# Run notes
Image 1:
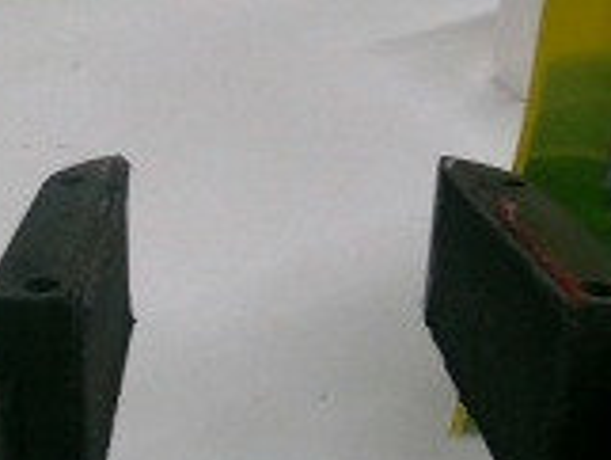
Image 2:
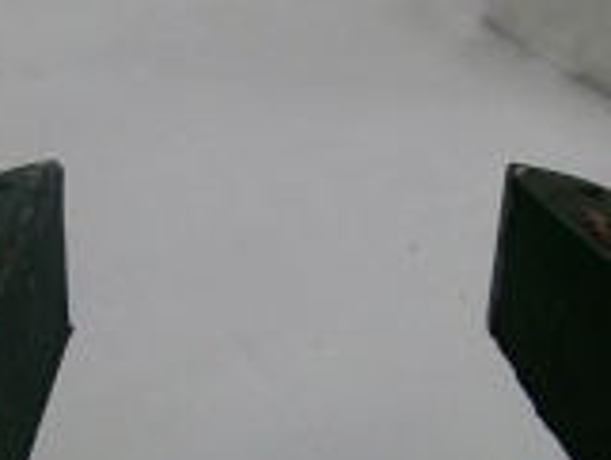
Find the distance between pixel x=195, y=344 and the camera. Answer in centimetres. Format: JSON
{"answer_cm": 22.2}
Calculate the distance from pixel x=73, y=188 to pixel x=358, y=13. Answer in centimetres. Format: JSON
{"answer_cm": 17.9}
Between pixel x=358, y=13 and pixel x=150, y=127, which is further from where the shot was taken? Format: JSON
{"answer": "pixel x=358, y=13"}
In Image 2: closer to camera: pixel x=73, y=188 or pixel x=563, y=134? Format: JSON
{"answer": "pixel x=73, y=188"}
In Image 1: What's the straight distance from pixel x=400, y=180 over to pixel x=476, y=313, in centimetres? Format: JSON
{"answer_cm": 24.2}
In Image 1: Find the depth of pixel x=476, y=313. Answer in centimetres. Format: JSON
{"answer_cm": 9.4}
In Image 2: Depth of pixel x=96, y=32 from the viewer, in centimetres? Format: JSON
{"answer_cm": 33.1}
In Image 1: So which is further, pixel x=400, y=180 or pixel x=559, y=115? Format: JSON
{"answer": "pixel x=400, y=180"}
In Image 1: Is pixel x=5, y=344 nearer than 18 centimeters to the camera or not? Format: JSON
{"answer": true}
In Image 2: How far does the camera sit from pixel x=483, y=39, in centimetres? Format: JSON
{"answer_cm": 38.2}
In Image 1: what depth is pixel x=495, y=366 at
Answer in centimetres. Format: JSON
{"answer_cm": 9.1}
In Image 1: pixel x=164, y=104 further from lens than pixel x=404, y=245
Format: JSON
{"answer": true}
